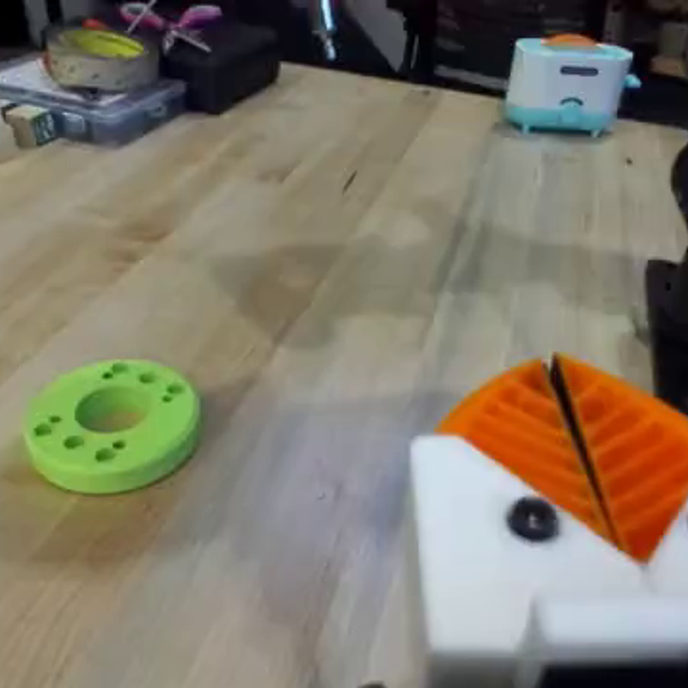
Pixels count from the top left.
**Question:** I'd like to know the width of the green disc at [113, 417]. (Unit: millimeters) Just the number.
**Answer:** 86

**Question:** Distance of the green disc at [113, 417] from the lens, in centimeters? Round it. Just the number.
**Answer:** 38

